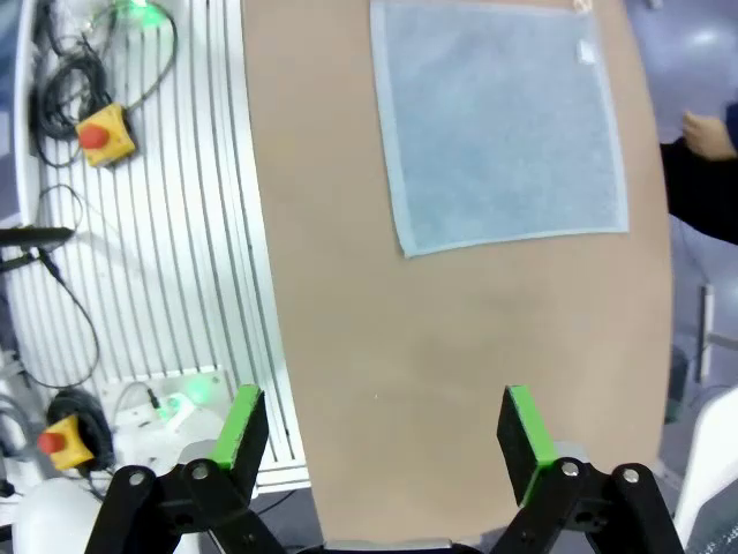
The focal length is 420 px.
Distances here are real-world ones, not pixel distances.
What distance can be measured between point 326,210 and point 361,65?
188mm

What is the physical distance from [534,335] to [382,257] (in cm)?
23.0

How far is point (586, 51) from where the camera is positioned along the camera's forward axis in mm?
491

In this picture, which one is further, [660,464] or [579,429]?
[660,464]

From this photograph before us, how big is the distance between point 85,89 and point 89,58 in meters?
0.056

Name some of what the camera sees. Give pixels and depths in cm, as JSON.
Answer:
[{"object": "towel", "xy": [502, 139], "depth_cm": 49.3}]

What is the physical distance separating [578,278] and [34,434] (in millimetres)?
949

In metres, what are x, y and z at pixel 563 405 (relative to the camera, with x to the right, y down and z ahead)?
(0.279, 0.172, 0.548)

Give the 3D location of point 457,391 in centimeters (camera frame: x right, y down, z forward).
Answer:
(11.1, 13.6, 52.4)

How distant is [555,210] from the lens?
0.511 meters

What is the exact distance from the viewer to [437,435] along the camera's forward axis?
0.529 meters

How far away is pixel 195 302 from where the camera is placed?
0.609m

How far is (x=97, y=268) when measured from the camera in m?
0.584

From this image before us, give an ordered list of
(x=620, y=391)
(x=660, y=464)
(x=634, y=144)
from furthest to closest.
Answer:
1. (x=660, y=464)
2. (x=620, y=391)
3. (x=634, y=144)

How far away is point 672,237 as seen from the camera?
152.5 cm

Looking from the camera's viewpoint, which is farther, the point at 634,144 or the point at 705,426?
the point at 705,426

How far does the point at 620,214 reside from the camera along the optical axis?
0.523m

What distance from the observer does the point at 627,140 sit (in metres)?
0.515
